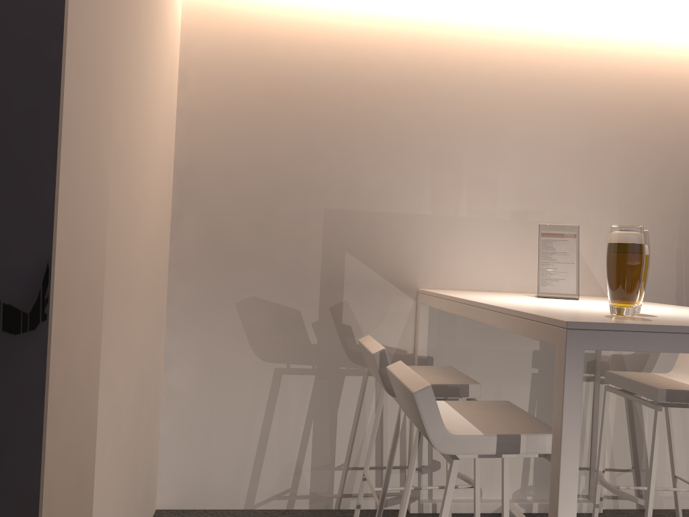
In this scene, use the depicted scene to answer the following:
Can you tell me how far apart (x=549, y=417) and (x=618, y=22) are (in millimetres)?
2052

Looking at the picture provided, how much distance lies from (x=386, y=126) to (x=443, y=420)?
5.24 ft

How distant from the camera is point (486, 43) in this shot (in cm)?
299

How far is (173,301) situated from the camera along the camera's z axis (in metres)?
2.81

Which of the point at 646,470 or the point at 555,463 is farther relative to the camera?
the point at 646,470

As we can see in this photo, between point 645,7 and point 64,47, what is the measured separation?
2.93m

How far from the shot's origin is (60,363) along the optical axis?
4.61 feet

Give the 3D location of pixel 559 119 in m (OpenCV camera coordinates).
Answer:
(1.09, -0.71, 3.04)

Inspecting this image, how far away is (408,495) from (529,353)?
1260 millimetres

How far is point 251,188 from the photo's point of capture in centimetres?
285

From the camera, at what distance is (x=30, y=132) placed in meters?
1.31

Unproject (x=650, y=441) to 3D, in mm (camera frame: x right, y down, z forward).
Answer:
(1588, 952, 3098)

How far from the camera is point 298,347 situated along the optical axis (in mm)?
2878

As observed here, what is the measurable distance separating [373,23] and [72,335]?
6.98 ft

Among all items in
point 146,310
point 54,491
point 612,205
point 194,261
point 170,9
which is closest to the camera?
point 54,491

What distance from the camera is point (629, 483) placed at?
309 cm

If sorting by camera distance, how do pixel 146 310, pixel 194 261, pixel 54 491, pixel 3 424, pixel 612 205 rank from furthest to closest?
1. pixel 612 205
2. pixel 194 261
3. pixel 146 310
4. pixel 54 491
5. pixel 3 424

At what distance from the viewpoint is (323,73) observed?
2.89 m

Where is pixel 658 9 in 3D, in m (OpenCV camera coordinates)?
(1.63, -1.29, 3.10)

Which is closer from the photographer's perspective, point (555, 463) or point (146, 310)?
point (555, 463)

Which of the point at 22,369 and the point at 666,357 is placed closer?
the point at 22,369

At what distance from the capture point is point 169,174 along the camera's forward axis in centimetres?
270

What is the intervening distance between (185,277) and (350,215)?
840 mm
